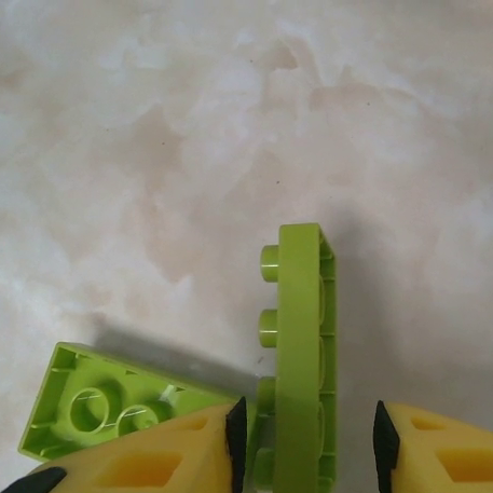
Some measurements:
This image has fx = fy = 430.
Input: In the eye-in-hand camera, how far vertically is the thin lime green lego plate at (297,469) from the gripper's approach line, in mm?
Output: down 1
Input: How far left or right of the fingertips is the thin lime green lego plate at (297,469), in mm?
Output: left 3
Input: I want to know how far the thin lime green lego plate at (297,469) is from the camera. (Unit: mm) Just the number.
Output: 84
